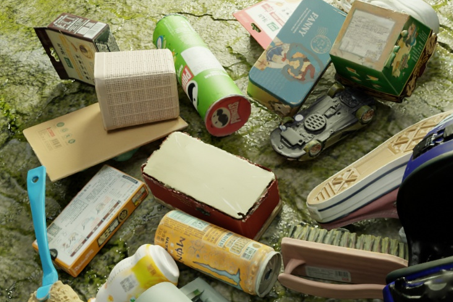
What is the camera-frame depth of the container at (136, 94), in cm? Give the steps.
Edges: (95, 88), (177, 88)
Real span across the view ≈ 11.9 cm
Apparent span = 177 − 95 = 82 px
Focal length ≈ 570 px
Depth = focal length × real span / apparent span = 570 × 11.9 / 82 = 82.7 cm
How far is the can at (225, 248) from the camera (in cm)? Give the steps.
Edges: (156, 228), (277, 277)
Real span across the view ≈ 15.2 cm
Apparent span = √((277 − 156)² + (277 − 228)²) = 131 px
Depth = focal length × real span / apparent span = 570 × 15.2 / 131 = 66.1 cm
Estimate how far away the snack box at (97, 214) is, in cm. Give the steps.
Edges: (132, 176), (54, 264)
Real span across the view ≈ 15.6 cm
Apparent span = √((132 − 54)² + (264 − 176)²) = 118 px
Depth = focal length × real span / apparent span = 570 × 15.6 / 118 = 75.4 cm
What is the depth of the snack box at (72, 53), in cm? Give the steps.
Edges: (58, 17), (94, 85)
Real span across the view ≈ 12.3 cm
Apparent span = √((94 − 58)² + (85 − 17)²) = 77 px
Depth = focal length × real span / apparent span = 570 × 12.3 / 77 = 91.1 cm
